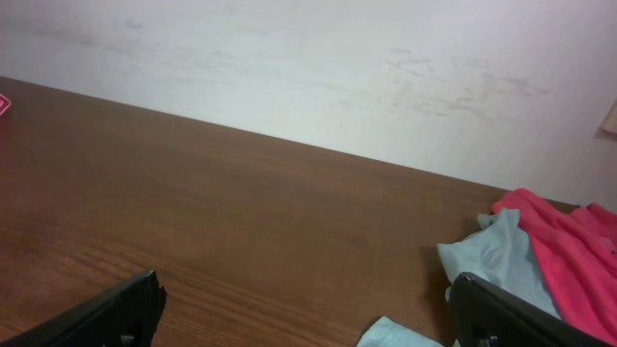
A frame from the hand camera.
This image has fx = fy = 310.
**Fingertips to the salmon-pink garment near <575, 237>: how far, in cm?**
About 43.9 centimetres.

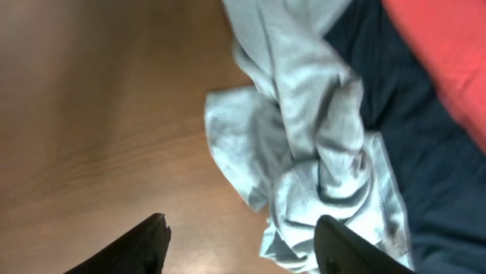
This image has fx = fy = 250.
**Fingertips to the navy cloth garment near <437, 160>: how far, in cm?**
About 19.0 centimetres.

